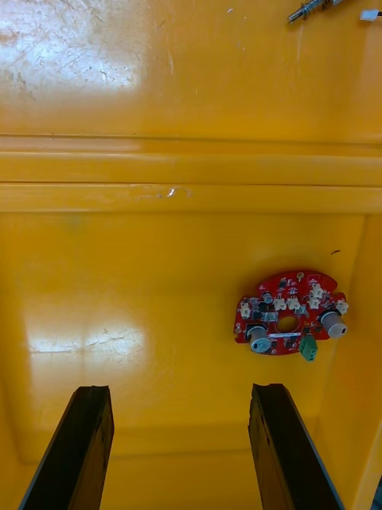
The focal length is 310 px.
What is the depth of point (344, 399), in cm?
27.7
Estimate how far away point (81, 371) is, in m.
0.27
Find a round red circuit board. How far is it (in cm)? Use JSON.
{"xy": [304, 296], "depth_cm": 24.7}
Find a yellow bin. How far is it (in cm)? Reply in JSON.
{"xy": [137, 183], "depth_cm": 15.7}
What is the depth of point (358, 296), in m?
0.26
